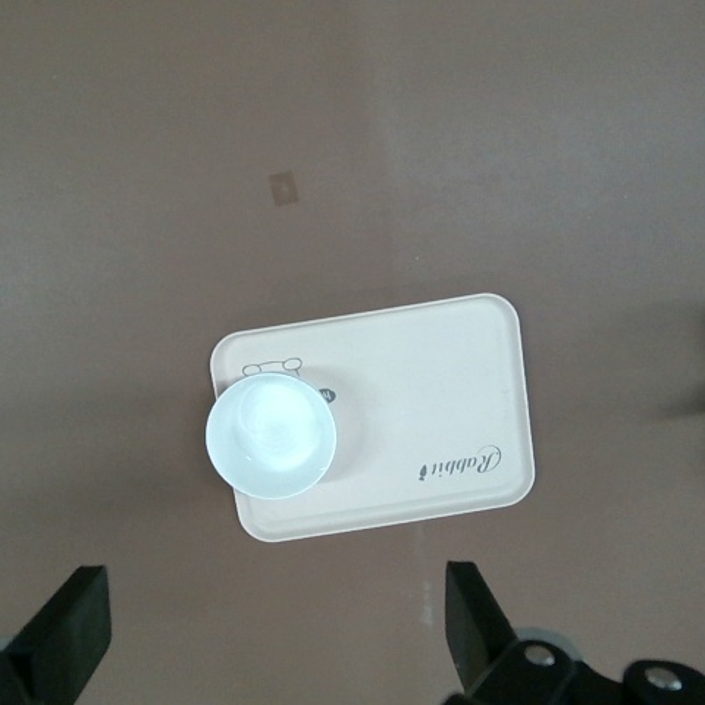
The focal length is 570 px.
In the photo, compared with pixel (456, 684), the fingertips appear higher.
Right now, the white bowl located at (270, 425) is 39.7 cm from the gripper tips.
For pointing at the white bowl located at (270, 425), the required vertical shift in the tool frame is down.
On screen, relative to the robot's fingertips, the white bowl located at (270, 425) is higher.
